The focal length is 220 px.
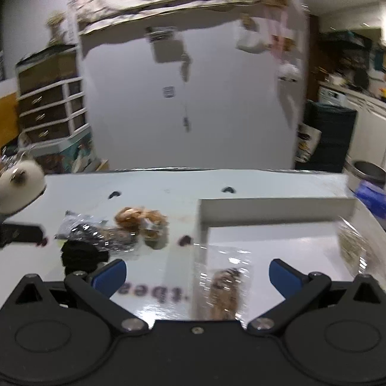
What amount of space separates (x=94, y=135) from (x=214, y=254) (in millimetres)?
1132

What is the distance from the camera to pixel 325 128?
1.070 metres

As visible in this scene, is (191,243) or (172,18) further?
(172,18)

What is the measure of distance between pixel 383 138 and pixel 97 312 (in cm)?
222.8

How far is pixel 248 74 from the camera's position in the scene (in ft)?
3.076

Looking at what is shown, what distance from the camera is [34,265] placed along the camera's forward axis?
0.313 m

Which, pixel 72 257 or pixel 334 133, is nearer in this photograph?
pixel 72 257

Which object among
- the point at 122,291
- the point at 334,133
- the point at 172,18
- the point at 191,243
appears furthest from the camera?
the point at 334,133

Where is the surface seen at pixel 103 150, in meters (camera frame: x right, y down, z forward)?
(-0.528, -0.260, 1.225)

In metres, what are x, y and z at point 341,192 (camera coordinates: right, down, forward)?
(0.363, -0.006, 0.456)

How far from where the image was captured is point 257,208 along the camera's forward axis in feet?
1.223

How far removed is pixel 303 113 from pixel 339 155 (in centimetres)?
38.8

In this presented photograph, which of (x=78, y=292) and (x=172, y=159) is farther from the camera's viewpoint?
(x=172, y=159)

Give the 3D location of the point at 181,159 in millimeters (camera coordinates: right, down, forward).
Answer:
(-62, -184, 1219)

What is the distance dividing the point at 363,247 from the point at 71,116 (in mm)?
1185

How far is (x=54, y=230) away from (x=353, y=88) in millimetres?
2934

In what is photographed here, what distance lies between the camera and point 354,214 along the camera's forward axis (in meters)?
0.355

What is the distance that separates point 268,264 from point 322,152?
113.2 cm

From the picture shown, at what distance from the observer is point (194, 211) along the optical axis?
0.427 meters

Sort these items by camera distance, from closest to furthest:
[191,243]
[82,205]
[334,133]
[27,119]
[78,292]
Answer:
[78,292], [191,243], [82,205], [27,119], [334,133]

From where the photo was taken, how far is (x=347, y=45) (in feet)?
6.111

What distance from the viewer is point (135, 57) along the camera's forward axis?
927 millimetres

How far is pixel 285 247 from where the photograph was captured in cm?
33.0
